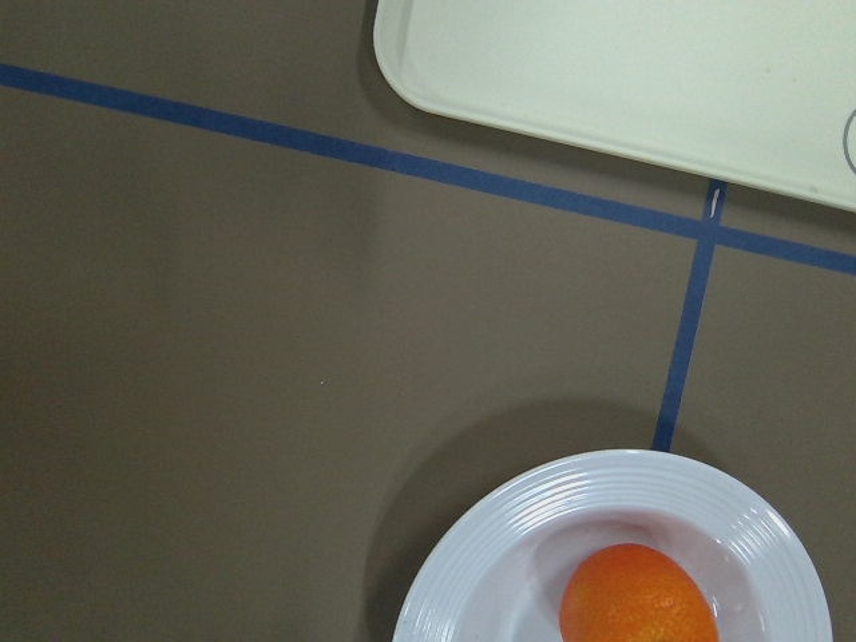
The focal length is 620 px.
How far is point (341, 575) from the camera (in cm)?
32.0
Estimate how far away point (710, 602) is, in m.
0.324
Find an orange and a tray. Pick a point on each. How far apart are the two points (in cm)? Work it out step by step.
Orange: at (629, 594), depth ~ 28.2 cm
Tray: at (729, 90), depth ~ 32.4 cm
Gap across the image ~ 25.3 cm
Depth gap = 32.4 - 28.2 = 4.2 cm
Straight-line distance = sqrt(gap across the image**2 + depth gap**2) = sqrt(25.3**2 + 4.2**2) = 25.6 cm
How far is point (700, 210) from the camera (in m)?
0.327
